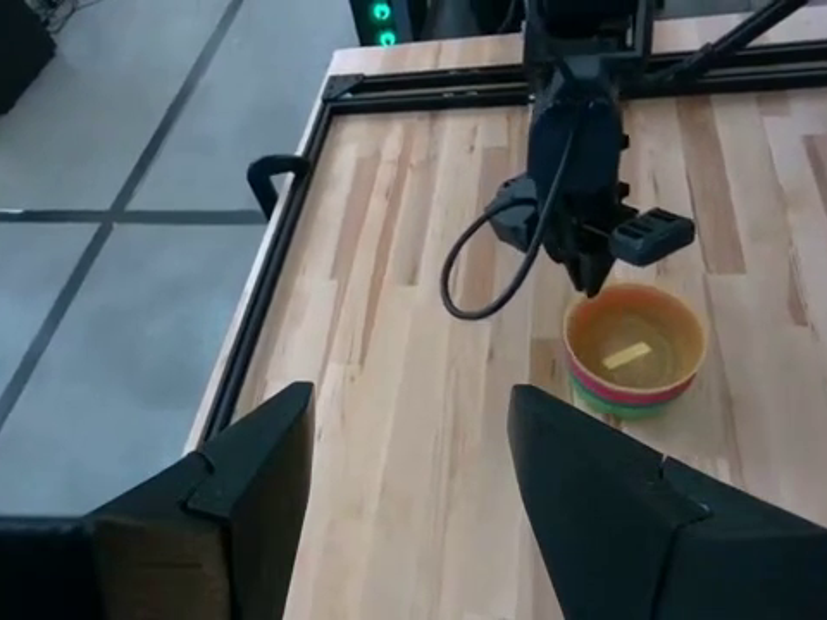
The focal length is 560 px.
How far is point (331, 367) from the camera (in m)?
0.651
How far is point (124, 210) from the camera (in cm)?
239.1
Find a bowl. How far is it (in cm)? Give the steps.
Location: (633, 329)
Opposite edges: (634, 285), (634, 417)
Size in pixels = 417 - 285 = 132 px
Physical size ≈ 12.9 cm
Depth = focal length * physical size / size in pixels = 560 * 12.9 / 132 = 54.7 cm
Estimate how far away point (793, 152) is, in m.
0.687
